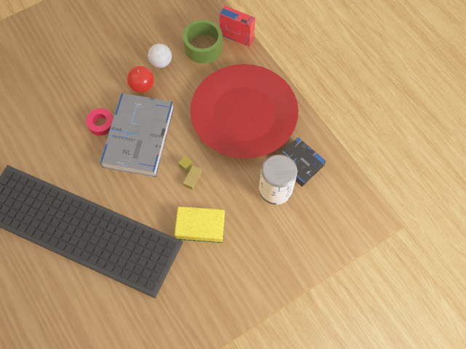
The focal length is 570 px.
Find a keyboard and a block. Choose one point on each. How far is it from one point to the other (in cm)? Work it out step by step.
Keyboard: at (86, 232), depth ~ 120.8 cm
Block: at (192, 177), depth ~ 125.9 cm
Offset in the image plane ~ 24.9 cm
Depth offset = 125.9 - 120.8 = 5.1 cm
Distance = sqrt(offset in the image plane**2 + depth offset**2) = sqrt(24.9**2 + 5.1**2) = 25.4 cm
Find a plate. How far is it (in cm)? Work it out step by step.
Pixel: (244, 111)
Opposite edges: (190, 111), (298, 111)
Size in pixels = 298 - 190 = 108 px
Physical size ~ 24.9 cm
Distance = focal length * physical size / size in pixels = 570 * 24.9 / 108 = 131.4 cm
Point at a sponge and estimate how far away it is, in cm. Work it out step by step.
Pixel: (199, 225)
Opposite edges: (175, 222), (223, 226)
Size in pixels = sqrt((223 - 175)**2 + (226 - 222)**2) = 48 px
Physical size ~ 10.1 cm
Distance = focal length * physical size / size in pixels = 570 * 10.1 / 48 = 119.9 cm
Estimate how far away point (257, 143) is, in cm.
130.2
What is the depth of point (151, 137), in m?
1.284
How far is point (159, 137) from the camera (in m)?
1.283
